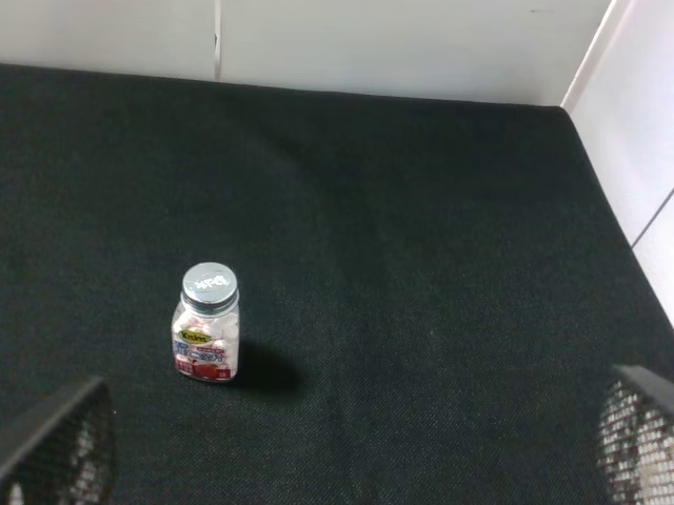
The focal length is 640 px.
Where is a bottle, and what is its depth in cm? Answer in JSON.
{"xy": [204, 328], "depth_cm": 37.6}
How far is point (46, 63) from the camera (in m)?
0.627
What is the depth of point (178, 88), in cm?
62.5
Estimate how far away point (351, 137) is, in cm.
62.1
